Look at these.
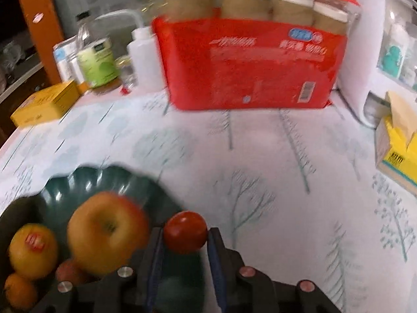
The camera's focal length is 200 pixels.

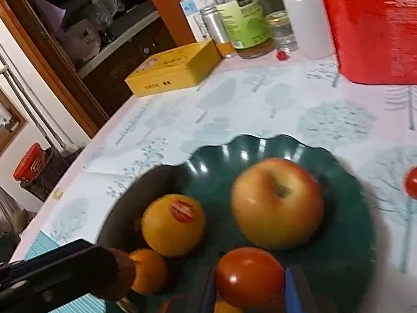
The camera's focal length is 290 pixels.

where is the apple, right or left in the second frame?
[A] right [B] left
A
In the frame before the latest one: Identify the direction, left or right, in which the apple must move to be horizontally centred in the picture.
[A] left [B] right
B
